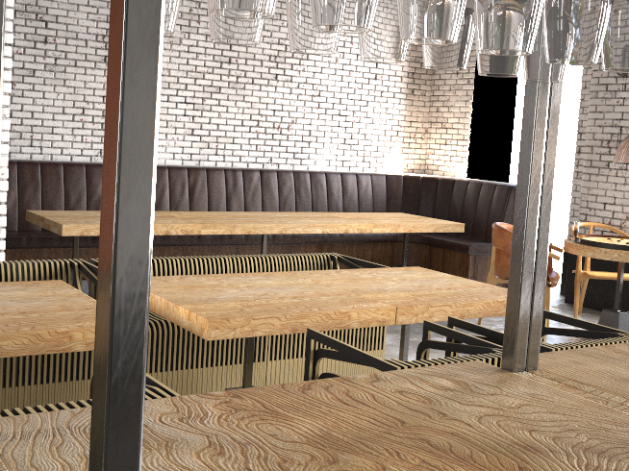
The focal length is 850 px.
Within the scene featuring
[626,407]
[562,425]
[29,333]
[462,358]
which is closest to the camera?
[562,425]

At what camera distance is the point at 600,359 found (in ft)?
6.96

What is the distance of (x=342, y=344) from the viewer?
3430 mm

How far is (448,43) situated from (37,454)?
0.85 metres

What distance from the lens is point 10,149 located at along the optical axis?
26.9ft

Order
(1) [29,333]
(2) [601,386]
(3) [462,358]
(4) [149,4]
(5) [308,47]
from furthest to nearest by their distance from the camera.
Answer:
1. (3) [462,358]
2. (1) [29,333]
3. (2) [601,386]
4. (5) [308,47]
5. (4) [149,4]

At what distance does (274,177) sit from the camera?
940 centimetres

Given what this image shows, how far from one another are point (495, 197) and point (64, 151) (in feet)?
15.3

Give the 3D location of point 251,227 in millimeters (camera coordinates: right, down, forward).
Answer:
(-541, -71, 7292)

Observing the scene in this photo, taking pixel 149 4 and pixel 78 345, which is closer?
pixel 149 4

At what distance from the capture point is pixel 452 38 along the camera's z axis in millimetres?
1149

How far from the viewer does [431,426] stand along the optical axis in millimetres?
1537

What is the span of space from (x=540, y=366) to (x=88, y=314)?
6.69 feet

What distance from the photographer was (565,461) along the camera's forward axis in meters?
1.41

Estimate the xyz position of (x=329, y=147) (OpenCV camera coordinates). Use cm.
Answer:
(18, -107, 1032)

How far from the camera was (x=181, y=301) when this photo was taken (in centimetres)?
386

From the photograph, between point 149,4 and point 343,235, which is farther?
point 343,235

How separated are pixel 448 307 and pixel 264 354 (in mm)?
1330

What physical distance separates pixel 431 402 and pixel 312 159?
28.3ft

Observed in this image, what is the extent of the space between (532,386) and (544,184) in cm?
45

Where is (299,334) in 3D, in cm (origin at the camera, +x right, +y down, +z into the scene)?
(-9, 61, 525)

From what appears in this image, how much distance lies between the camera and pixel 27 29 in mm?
8137
